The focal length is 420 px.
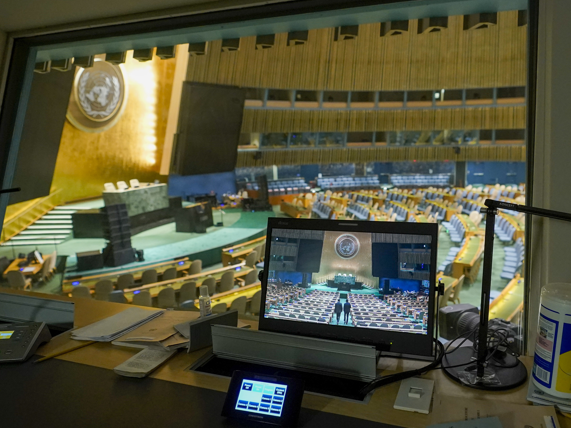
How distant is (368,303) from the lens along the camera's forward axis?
1.27 metres

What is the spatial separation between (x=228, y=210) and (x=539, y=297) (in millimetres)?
5958

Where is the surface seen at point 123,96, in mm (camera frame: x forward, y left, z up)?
(7071, 2414, 1787)

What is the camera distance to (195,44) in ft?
8.80

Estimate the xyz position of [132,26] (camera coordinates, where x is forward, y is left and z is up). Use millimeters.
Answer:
(2531, 806, 1018)

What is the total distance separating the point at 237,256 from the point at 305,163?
2129mm

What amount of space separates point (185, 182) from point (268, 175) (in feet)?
4.33

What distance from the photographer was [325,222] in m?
1.36

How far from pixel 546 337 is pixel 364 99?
24.6 feet

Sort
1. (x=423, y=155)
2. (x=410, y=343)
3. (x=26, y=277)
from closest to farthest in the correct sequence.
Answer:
(x=410, y=343) < (x=26, y=277) < (x=423, y=155)

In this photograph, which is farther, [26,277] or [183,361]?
[26,277]

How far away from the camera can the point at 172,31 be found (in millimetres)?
2484

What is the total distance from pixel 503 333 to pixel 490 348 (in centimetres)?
13

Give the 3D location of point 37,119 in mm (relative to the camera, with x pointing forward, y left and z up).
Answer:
(3564, 1827, 694)

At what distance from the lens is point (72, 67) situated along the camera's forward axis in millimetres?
3148

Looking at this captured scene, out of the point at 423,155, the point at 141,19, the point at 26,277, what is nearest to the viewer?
the point at 141,19

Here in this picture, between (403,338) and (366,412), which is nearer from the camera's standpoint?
(366,412)

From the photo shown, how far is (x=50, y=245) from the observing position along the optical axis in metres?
5.43

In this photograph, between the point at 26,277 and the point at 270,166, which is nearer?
the point at 26,277

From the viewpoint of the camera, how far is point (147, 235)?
7321 millimetres

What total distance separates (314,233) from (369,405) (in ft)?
1.87

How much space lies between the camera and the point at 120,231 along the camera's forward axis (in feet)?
22.3

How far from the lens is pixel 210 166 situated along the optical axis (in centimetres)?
689
